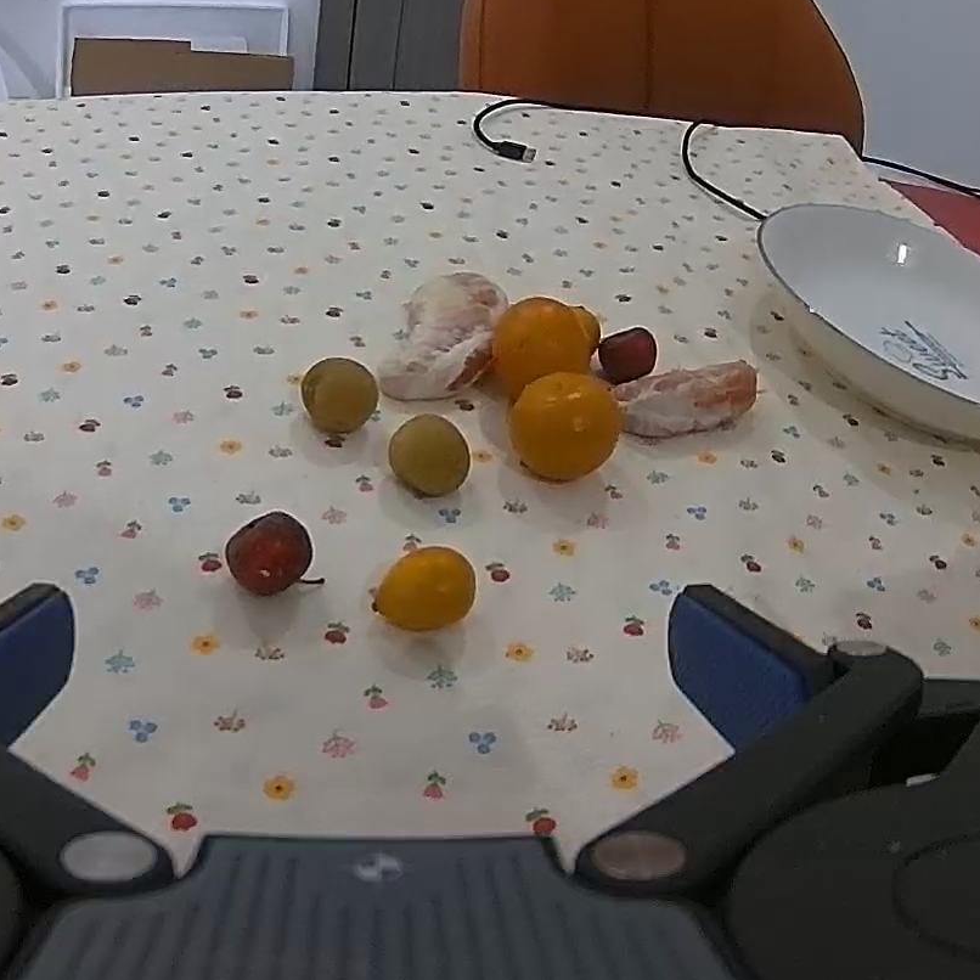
The horizontal direction the white bowl at pixel 908,315 must move in the image to reach the dark red stemmed fruit at pixel 266,551 is left.
toward the white bowl at pixel 908,315, the camera-relative depth direction for the dark red stemmed fruit at pixel 266,551: farther
Vertical direction in the photo, the dark red stemmed fruit at pixel 266,551 to the white bowl at pixel 908,315: up.
